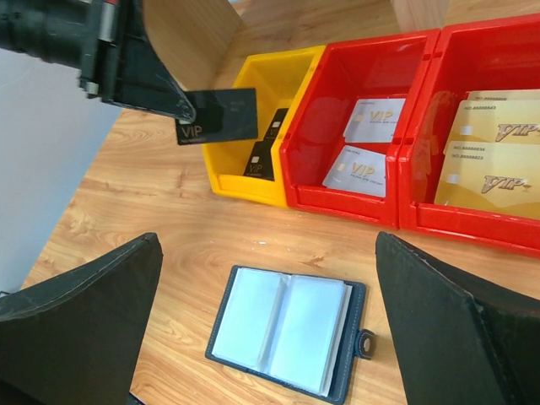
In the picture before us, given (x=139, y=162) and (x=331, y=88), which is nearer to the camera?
(x=331, y=88)

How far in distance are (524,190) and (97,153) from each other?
76.2 cm

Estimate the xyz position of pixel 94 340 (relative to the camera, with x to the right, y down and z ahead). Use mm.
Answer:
(-46, 36, 95)

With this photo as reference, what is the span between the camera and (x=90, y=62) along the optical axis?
29.5 cm

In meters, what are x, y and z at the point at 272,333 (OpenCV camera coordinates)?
(0.003, 0.125, 0.346)

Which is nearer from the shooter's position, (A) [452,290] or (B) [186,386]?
(A) [452,290]

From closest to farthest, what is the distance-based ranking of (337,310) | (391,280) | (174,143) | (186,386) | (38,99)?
1. (391,280)
2. (337,310)
3. (186,386)
4. (174,143)
5. (38,99)

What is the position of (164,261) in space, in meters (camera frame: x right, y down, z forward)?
(-0.145, 0.081, 0.498)

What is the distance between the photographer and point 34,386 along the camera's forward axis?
71 millimetres

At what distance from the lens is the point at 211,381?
373 millimetres

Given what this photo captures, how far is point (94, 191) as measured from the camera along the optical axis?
70.3 cm

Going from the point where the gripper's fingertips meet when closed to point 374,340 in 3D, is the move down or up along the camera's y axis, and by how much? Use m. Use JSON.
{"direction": "down", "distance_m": 0.099}

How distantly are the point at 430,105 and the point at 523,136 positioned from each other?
0.081 metres

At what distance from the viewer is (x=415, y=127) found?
286 millimetres

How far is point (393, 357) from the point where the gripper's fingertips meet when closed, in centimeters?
21.0

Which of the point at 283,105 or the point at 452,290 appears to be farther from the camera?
the point at 283,105

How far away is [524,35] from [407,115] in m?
0.109

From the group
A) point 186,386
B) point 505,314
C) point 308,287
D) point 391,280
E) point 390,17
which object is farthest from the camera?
point 390,17

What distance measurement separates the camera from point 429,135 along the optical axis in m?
0.298

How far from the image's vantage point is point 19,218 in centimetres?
71.5

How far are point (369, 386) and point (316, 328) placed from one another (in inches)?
2.39

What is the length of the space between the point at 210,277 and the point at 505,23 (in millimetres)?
382

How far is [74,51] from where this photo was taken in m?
0.300

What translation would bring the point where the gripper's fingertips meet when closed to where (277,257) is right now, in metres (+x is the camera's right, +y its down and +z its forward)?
(0.015, 0.044, 0.251)

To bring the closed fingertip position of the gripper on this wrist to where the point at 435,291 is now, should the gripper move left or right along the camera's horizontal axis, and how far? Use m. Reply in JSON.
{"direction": "right", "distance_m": 0.051}

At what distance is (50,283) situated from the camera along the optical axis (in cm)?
9.3

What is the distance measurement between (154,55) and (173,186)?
0.267 meters
